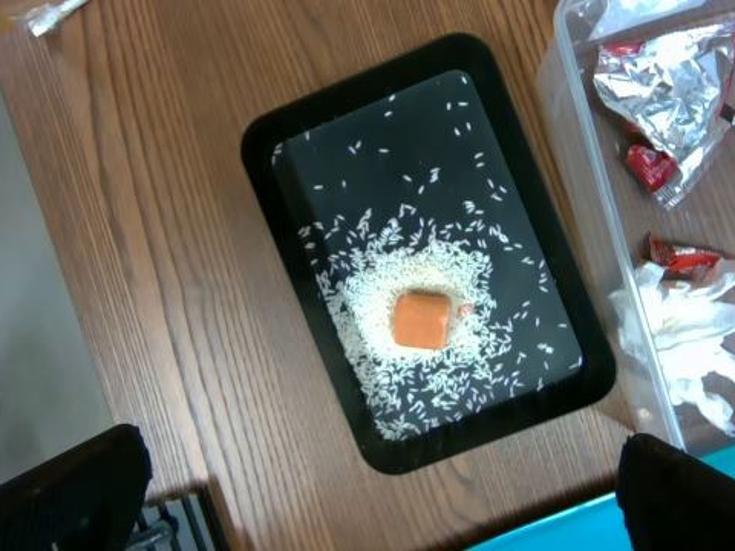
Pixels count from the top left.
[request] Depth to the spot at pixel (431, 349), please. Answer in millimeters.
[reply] Estimated at 356 mm.
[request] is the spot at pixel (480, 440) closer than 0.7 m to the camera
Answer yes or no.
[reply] yes
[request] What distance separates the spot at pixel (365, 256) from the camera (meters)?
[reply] I'd say 0.381 m.
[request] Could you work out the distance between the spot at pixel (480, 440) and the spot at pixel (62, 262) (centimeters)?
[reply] The distance is about 36.3 cm.
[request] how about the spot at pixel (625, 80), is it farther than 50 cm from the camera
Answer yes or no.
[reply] no
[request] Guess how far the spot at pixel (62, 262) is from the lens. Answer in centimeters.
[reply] 41.3 cm or so.
